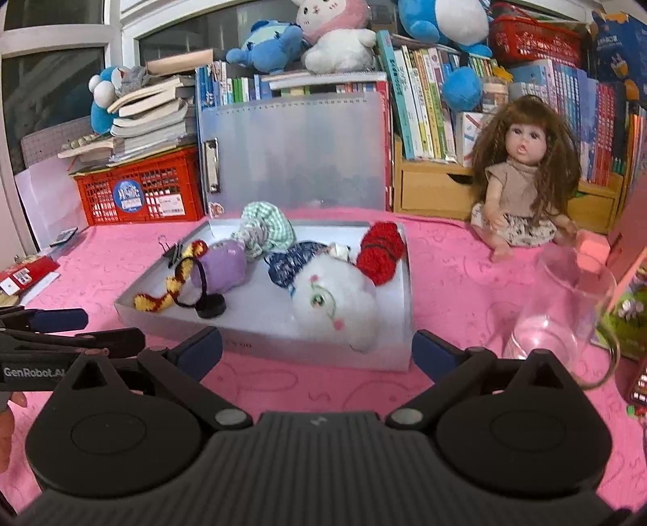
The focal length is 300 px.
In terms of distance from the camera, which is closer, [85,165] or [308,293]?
[308,293]

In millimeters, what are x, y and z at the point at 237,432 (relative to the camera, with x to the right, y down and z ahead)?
(-16, 34, 50)

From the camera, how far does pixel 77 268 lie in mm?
415

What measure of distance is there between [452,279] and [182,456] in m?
0.343

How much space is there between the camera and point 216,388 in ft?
0.721

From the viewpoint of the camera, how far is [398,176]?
489mm

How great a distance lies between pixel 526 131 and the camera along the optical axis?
0.330 meters

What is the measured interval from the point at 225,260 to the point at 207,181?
24.2 cm

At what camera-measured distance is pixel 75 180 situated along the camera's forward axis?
0.557m

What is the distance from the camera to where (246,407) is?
0.204 m

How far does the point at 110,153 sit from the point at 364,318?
0.634 meters

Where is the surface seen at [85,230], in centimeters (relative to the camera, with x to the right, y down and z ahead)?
(-58.7, -6.8, 58.9)

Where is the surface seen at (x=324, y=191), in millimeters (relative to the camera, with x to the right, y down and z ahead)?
(9, -113, 508)

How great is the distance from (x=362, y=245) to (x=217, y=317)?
0.178 metres

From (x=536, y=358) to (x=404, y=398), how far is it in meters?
0.152

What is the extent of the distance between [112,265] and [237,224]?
0.230 m

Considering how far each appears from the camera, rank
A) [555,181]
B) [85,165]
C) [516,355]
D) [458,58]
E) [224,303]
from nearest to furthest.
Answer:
[516,355] → [224,303] → [555,181] → [458,58] → [85,165]

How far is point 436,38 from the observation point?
1.312 ft

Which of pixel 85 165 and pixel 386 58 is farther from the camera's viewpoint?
pixel 85 165

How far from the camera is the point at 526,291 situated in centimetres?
29.5

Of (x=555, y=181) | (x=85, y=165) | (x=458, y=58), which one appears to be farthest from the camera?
(x=85, y=165)

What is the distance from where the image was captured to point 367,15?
445 millimetres

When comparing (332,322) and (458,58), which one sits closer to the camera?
(332,322)
